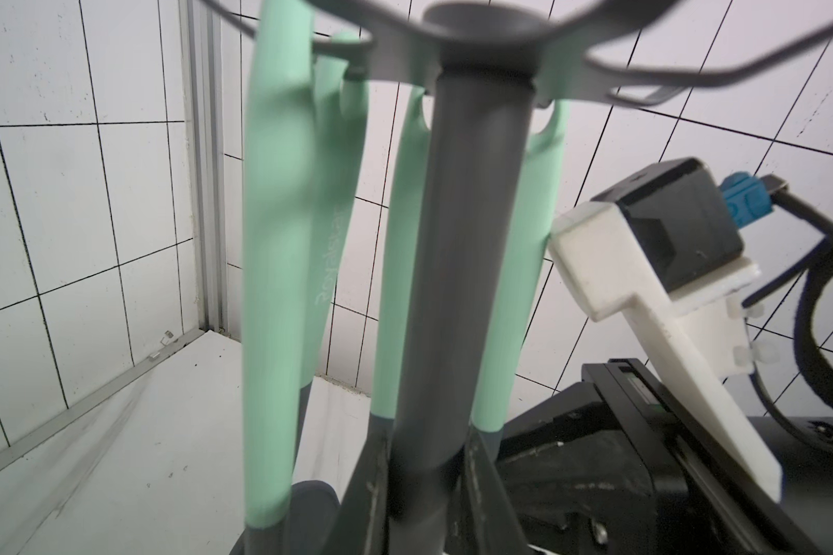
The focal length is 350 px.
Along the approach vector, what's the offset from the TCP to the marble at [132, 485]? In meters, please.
It's 0.144 m.
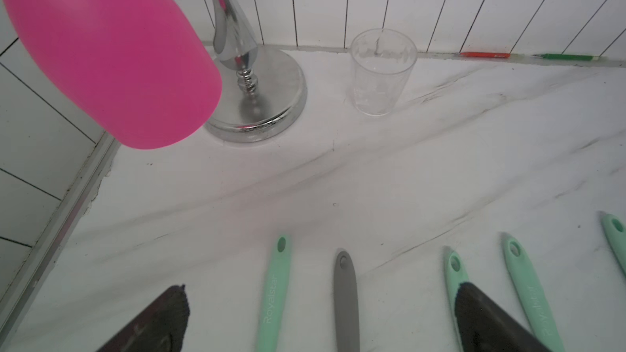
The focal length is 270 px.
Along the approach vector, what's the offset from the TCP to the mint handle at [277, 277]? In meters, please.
It's 0.102 m.
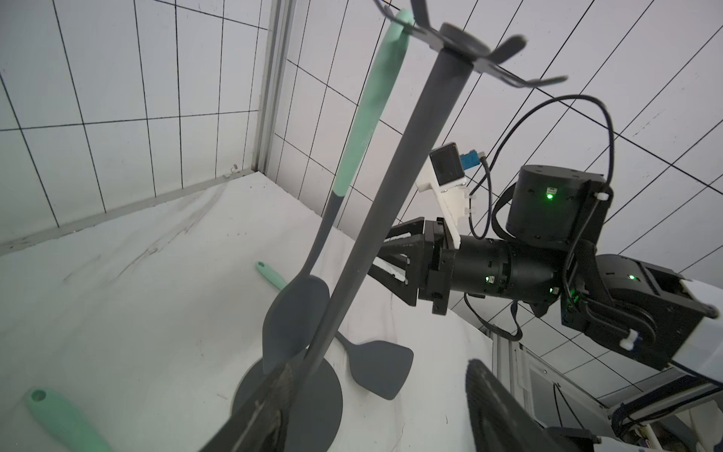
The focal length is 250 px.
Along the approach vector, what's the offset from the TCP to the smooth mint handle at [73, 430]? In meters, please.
It's 0.073 m.
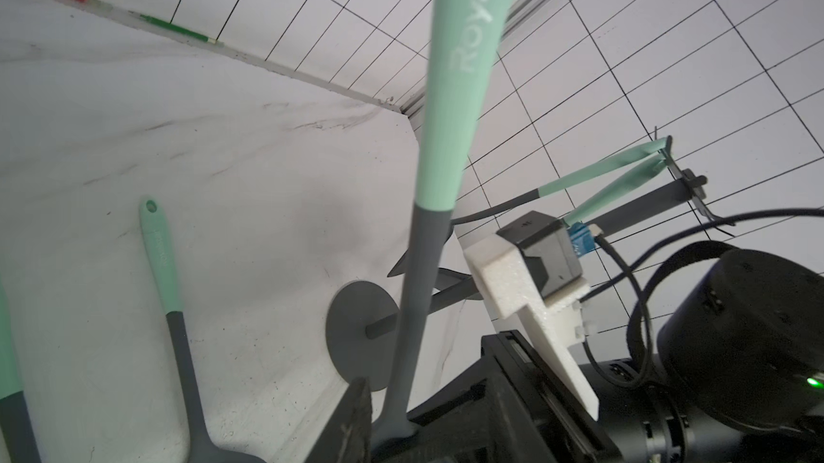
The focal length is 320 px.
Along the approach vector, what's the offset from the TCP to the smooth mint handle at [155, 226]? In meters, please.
It's 0.204 m.
